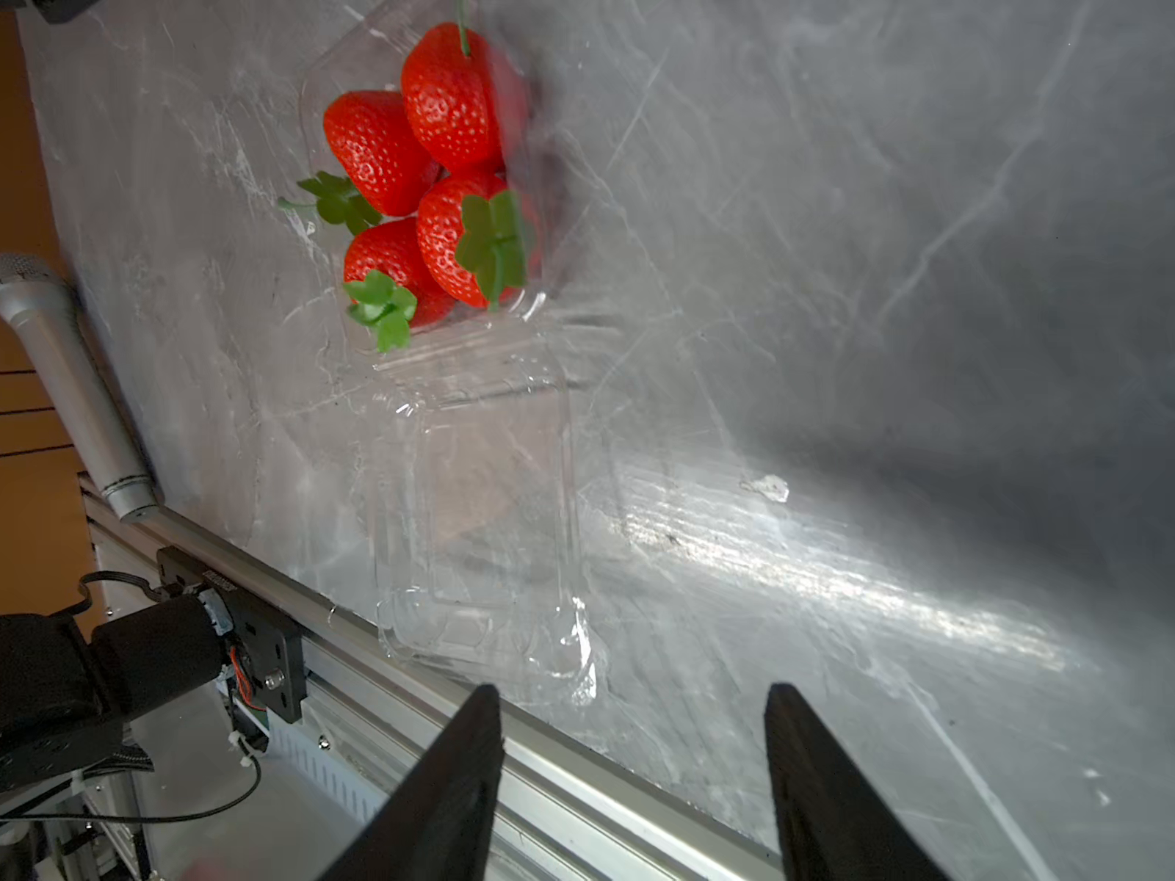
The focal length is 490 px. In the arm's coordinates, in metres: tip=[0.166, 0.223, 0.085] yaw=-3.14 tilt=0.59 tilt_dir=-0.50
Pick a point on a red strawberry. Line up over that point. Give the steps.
Red strawberry: pixel (450, 81)
Spot straight below the gripper: (755, 561)
Error right in the image ≈ -0.087 m
Error up in the image ≈ 0.134 m
Image right, in the arm's axes = (cos(yaw), sin(yaw)) = (cos(-3.14), sin(-3.14)) = (-1.000, -0.002)
Image up, in the arm's axes = (-sin(yaw), cos(yaw)) = (0.002, -1.000)
Move = error right × image right + error up × image up = -0.087 × (-1.000, -0.002) + 0.134 × (0.002, -1.000) = (0.087, -0.134) m
Target = tip + move = (0.166, 0.223) + (0.087, -0.134) = (0.253, 0.089) m
Length of the move = √(0.087² + (-0.134)²) = 0.160 m
Lined up before the move (within 0.02 m)? 0.160 ≥ 0.02, so no
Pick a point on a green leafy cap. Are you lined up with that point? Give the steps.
Green leafy cap: pixel (386, 304)
Spot straight below the gripper: (755, 561)
Error right in the image ≈ -0.125 m
Error up in the image ≈ 0.075 m
Image right, in the arm's axes = (cos(yaw), sin(yaw)) = (cos(-3.14), sin(-3.14)) = (-1.000, -0.002)
Image up, in the arm's axes = (-sin(yaw), cos(yaw)) = (0.002, -1.000)
Move = error right × image right + error up × image up = -0.125 × (-1.000, -0.002) + 0.075 × (0.002, -1.000) = (0.125, -0.075) m
Target = tip + move = (0.166, 0.223) + (0.125, -0.075) = (0.291, 0.148) m
Length of the move = √(0.125² + (-0.075)²) = 0.146 m
Lined up (within 0.02 m)? 0.146 ≥ 0.02, so no
